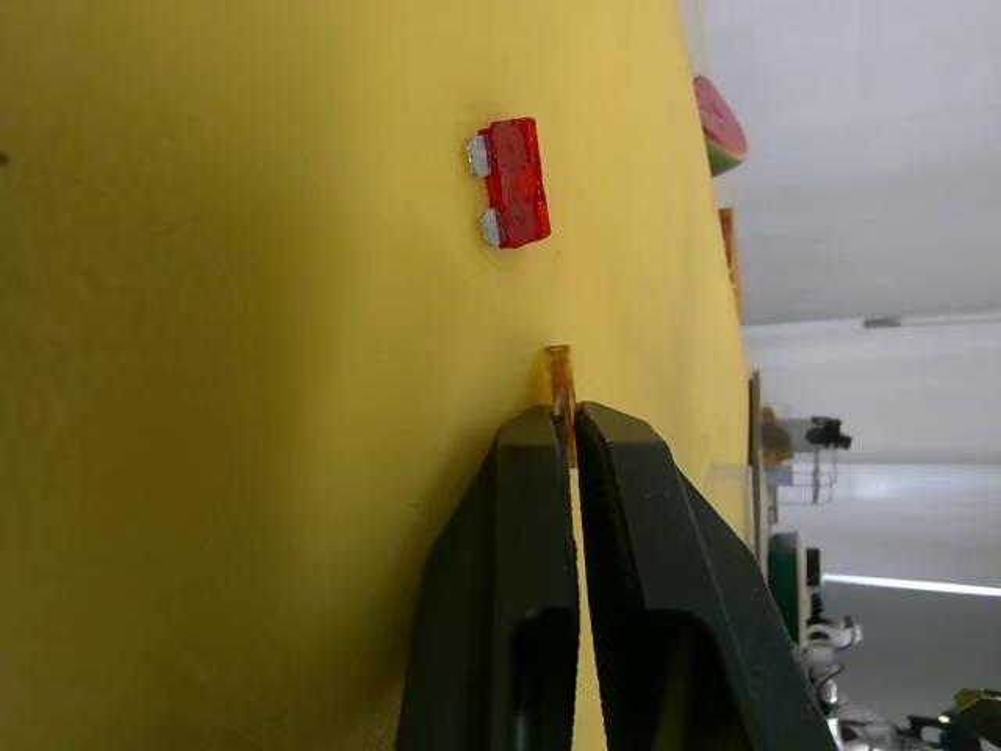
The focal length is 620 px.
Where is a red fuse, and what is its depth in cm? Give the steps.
Position in the image: (502, 152)
Edge pixels: (499, 123), (517, 246)
Apparent span = √((517 − 499)² + (246 − 123)²) = 124 px
True span ≈ 1.8 cm
Distance from the camera = focal length × true span ÷ apparent span = 620 × 1.8 ÷ 124 = 9.0 cm
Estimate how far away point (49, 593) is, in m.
0.044
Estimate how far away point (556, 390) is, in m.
0.108
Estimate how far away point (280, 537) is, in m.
0.060
